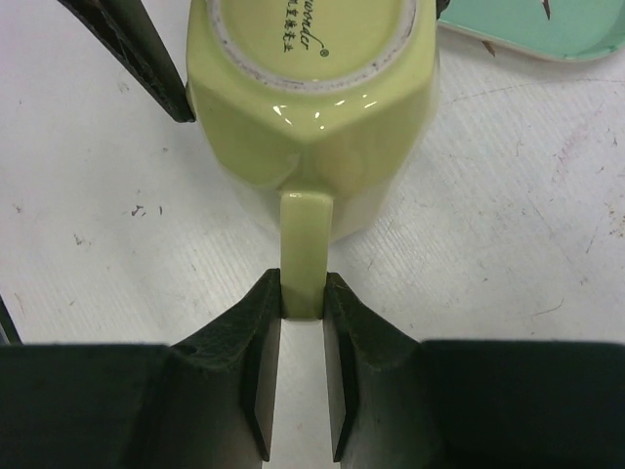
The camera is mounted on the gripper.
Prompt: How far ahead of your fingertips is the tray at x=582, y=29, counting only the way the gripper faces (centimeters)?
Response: 14.9

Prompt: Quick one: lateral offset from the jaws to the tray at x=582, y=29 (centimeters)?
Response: 16.0 right

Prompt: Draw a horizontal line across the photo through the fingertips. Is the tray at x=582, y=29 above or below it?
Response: above

